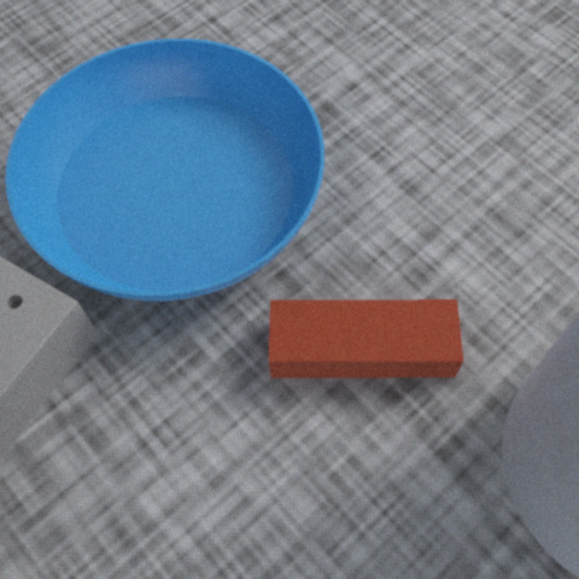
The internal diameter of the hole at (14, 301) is 0.5 centimeters.
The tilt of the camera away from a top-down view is 27 deg.
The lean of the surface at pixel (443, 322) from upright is 90 deg.
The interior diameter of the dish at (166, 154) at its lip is 11.3 centimeters.
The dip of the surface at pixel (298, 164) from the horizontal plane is 52 deg.
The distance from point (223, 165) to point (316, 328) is 8.4 centimeters.
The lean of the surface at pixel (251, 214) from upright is 90 deg.
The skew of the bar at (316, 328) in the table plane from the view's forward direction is 87 deg.
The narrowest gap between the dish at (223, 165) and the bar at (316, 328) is 1.1 centimeters.
